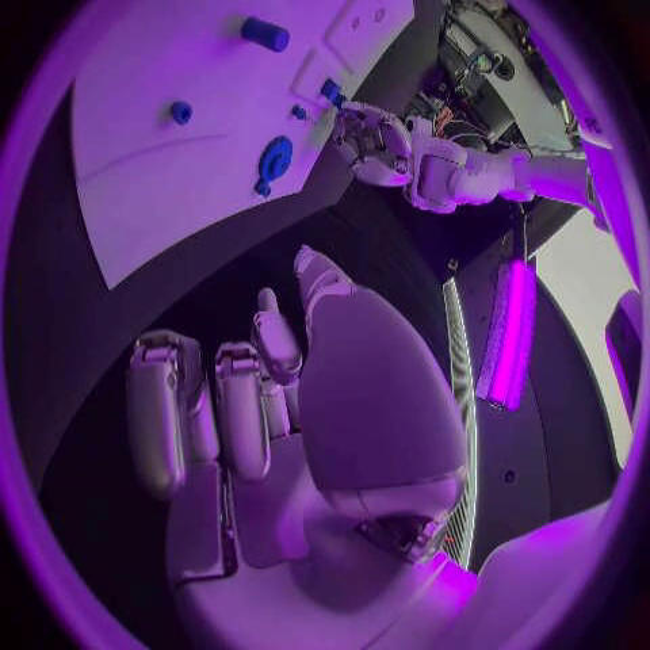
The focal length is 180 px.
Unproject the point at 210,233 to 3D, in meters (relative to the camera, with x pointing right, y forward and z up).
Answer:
(-0.168, 0.239, 0.112)

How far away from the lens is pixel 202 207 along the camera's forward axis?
186 millimetres

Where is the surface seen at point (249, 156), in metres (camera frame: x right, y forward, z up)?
(-0.092, 0.191, 0.177)

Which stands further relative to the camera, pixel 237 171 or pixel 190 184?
pixel 237 171

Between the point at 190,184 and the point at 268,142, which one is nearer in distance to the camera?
the point at 190,184

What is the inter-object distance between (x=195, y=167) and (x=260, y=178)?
126mm

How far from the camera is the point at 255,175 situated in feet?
0.752

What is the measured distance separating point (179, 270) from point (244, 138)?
177 mm

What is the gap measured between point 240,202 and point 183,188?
0.378 ft

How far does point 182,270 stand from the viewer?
9.12 inches

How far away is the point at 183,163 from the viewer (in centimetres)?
11.9

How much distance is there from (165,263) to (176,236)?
0.121 feet

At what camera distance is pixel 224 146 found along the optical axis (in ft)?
0.483

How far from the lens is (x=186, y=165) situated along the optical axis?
124mm

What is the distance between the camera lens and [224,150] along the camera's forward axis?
15.2cm

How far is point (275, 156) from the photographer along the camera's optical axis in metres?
0.215

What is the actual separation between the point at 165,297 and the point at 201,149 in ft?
0.641

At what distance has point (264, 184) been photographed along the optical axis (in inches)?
9.72

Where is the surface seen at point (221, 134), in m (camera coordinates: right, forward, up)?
(-0.100, 0.131, 0.155)

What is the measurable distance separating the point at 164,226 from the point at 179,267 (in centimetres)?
8.3
